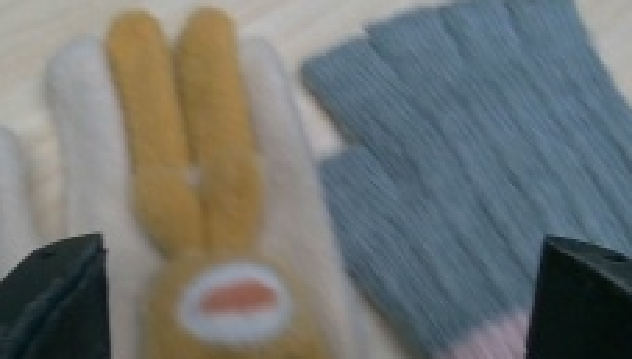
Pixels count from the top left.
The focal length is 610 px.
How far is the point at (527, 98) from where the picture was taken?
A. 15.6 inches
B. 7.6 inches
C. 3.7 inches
B.
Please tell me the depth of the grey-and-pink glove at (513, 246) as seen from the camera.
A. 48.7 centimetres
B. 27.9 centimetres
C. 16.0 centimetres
C.
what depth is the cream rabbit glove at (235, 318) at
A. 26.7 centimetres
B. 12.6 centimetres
B.
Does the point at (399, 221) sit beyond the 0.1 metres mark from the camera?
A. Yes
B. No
A.
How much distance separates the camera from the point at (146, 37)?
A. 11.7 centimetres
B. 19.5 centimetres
B.
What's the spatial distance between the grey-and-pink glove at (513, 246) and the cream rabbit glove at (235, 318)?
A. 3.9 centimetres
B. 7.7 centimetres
B.
